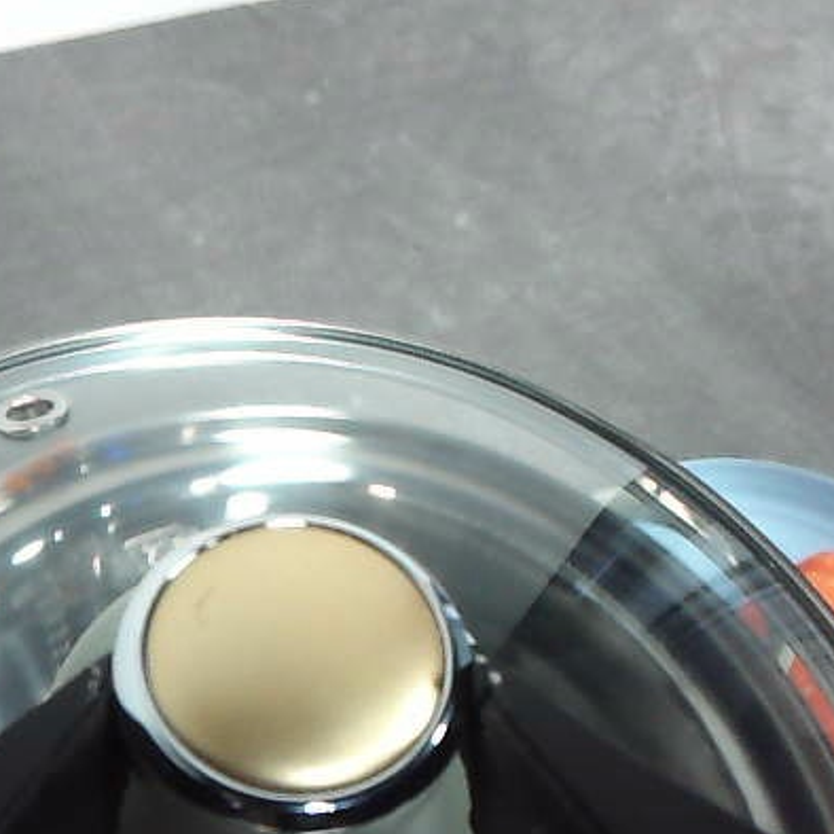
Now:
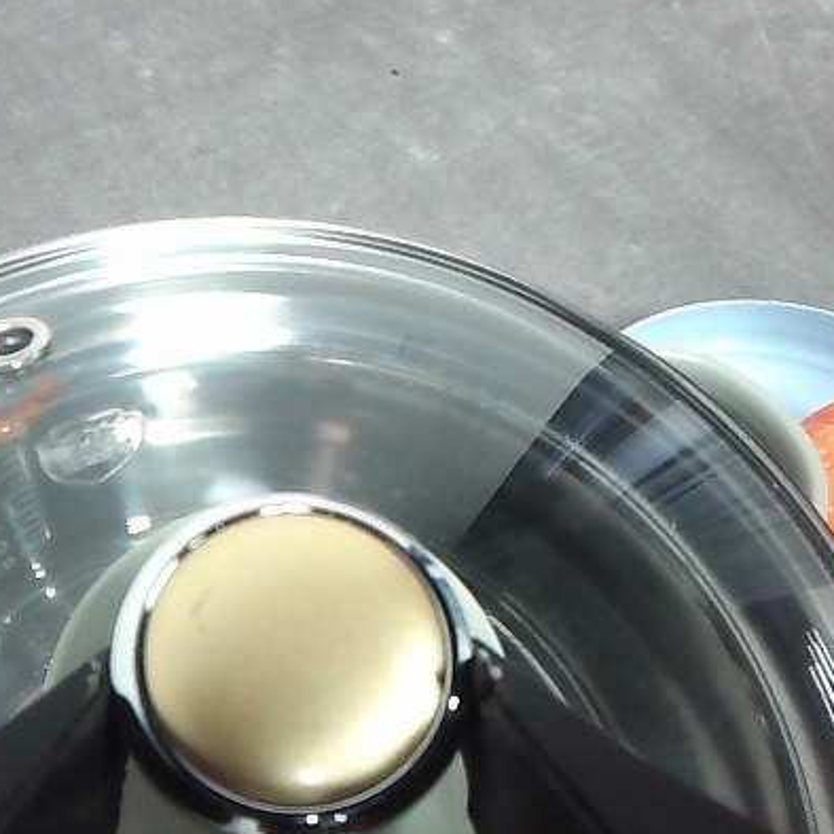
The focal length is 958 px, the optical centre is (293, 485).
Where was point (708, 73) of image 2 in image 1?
[697, 258]
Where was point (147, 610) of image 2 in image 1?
moved
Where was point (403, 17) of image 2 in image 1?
[425, 201]
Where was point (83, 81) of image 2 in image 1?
[142, 245]
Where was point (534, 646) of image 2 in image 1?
hidden
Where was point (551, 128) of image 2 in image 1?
[557, 300]
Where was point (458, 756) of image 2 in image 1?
moved
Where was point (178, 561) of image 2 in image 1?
moved
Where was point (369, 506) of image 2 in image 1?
hidden
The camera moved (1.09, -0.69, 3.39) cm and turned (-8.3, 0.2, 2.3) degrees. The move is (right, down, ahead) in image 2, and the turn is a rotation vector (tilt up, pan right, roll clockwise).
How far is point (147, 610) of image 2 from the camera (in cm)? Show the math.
Same point in image 1: it moved, so can't triangulate
Depth by eye ~ 11.9 cm
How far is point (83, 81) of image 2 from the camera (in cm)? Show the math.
Same point in image 1: (142, 245)
Lens distortion: small
Without the rotation = (142, 245) rotated by (8.3, -0.2, -2.3) degrees = (118, 97)
Shift in x = 118 - 83 = 35 px
Pixels from centre = 118 - 293 = -175 px
Depth = (focal length * move right - pixels from centre * move ahead) / shift = (958 * 1.09 - (-175) * 3.39) / 35 = (1044.22 - (-593.25)) / 35 = 1637.47 / 35 = 46.8 cm
